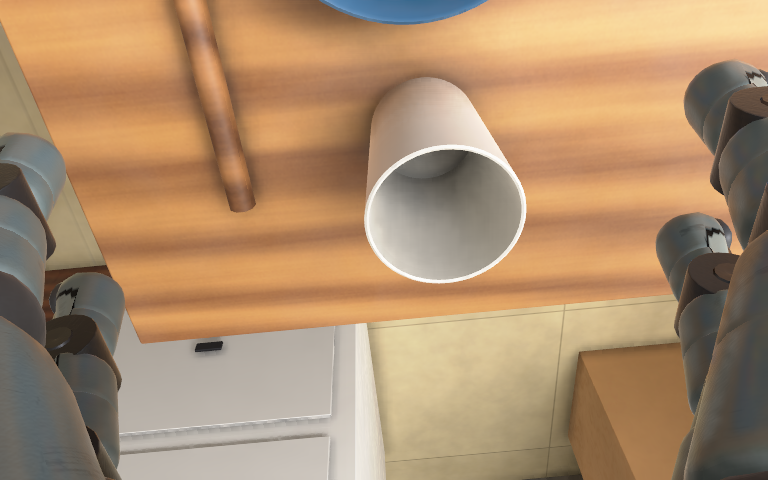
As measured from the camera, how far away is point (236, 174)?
332mm

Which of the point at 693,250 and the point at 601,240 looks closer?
the point at 693,250

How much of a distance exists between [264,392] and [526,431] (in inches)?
40.07

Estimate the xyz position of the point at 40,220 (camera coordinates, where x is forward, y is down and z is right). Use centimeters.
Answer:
(10.8, -0.4, -6.3)

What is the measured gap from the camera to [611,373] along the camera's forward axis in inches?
58.73

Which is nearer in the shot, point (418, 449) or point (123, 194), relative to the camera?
point (123, 194)

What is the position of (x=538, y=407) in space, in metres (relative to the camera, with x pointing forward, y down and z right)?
(1.684, 0.480, 0.443)

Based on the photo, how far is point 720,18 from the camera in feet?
1.015

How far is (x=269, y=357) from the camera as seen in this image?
106.9 cm

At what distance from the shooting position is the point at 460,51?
314mm

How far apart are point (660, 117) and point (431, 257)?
167mm

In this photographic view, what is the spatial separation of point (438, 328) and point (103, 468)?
4.681 ft

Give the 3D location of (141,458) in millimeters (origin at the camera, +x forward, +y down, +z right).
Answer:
(910, 339, -376)

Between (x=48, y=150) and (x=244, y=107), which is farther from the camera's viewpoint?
(x=244, y=107)

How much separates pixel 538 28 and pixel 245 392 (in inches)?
33.48

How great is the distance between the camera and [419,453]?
5.837 feet

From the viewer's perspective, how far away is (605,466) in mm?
1434

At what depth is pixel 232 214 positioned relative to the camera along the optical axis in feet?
1.194

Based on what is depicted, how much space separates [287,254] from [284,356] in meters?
0.725

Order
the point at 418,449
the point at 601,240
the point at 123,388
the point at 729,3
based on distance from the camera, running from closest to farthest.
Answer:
the point at 729,3 < the point at 601,240 < the point at 123,388 < the point at 418,449

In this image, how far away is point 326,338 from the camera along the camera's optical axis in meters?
1.097

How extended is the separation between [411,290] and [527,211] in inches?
3.72

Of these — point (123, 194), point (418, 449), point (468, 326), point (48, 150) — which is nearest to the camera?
point (48, 150)
